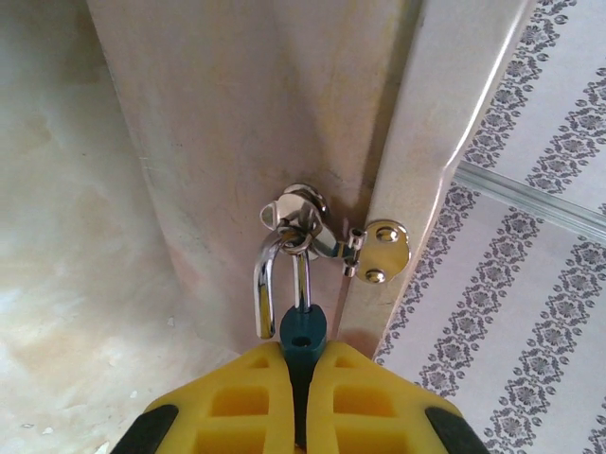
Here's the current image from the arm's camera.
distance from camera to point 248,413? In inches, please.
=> Roughly 2.9 inches from the viewpoint.
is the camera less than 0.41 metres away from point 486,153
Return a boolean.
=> False
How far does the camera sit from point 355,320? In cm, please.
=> Roughly 11.3 centimetres.
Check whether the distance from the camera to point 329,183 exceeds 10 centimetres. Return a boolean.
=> False
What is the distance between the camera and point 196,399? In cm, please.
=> Approximately 6.5 centimetres.
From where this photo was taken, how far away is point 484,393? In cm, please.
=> I'd say 66.2 centimetres.
